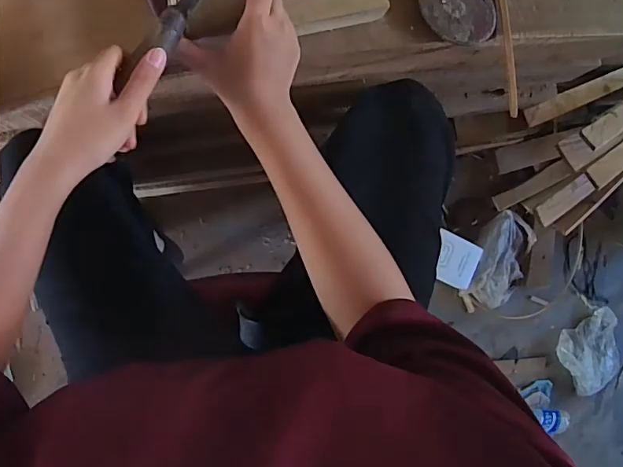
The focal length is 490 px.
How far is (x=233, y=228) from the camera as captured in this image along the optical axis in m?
1.11

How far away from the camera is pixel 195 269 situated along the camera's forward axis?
1.07 m

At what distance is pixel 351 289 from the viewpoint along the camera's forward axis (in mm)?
420

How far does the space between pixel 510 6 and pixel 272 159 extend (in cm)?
37.2

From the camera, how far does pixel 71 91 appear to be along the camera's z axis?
326mm

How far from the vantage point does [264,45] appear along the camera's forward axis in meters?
0.38

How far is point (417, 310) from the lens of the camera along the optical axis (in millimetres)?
405

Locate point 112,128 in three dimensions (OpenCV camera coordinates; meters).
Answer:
(-0.147, -0.078, 0.332)

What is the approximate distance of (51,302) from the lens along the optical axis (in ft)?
1.67

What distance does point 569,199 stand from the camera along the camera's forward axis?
812 mm

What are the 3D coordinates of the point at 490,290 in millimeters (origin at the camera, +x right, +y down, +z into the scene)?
(431, 143, 1097)

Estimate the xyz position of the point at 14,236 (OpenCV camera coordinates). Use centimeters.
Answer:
(-22.4, 0.8, 32.0)

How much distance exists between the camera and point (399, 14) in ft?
1.61
